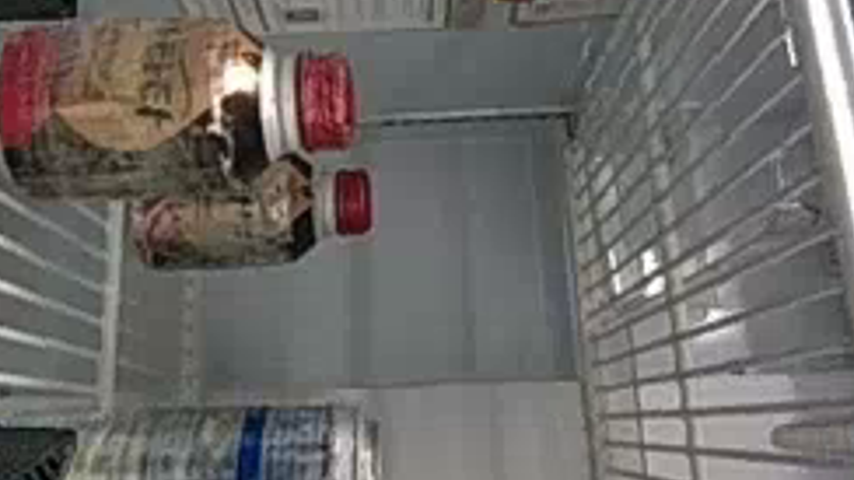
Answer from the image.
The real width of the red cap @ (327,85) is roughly 2.0 cm.
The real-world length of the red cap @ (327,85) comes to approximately 3.4 cm.
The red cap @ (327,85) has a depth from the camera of 26.8 cm.
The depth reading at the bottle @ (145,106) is 26.3 cm.
